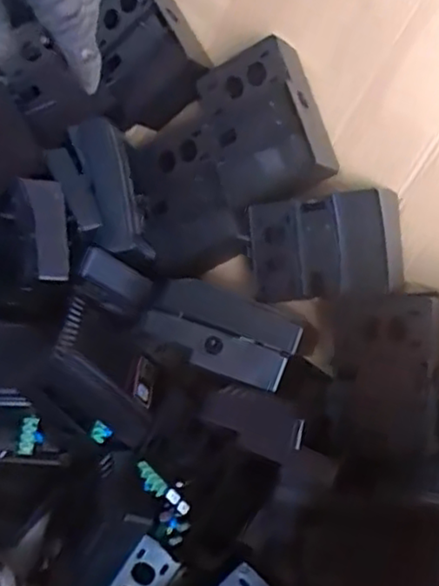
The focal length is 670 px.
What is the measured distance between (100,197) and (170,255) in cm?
8.8

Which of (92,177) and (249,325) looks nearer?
(249,325)

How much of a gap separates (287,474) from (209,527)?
0.08 meters

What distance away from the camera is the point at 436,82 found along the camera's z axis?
521 mm

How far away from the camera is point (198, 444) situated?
23.12 inches

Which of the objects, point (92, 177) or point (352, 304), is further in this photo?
point (92, 177)

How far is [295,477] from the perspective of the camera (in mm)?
575

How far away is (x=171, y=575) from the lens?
57.5 centimetres

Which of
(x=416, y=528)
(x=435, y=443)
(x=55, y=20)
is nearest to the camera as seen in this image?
(x=55, y=20)

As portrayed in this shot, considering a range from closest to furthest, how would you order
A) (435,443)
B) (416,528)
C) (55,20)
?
(55,20) < (435,443) < (416,528)

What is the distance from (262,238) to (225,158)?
77 millimetres

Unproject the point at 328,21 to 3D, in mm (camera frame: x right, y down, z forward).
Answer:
(98, -242, 598)

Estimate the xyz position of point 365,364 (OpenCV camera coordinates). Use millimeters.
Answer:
(119, 58, 532)

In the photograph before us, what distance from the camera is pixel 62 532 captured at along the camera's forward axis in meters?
0.58

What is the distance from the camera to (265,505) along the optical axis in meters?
0.58

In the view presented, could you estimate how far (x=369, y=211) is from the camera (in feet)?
1.73

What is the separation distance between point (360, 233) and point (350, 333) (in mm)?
82

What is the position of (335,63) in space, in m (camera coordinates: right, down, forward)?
(0.103, -0.202, 0.586)

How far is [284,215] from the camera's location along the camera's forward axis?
1.838 ft

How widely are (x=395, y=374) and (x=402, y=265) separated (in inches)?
4.01

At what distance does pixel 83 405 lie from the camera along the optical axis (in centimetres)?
58.0

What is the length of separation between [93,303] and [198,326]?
0.350ft

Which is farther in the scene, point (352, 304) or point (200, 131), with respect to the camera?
point (200, 131)
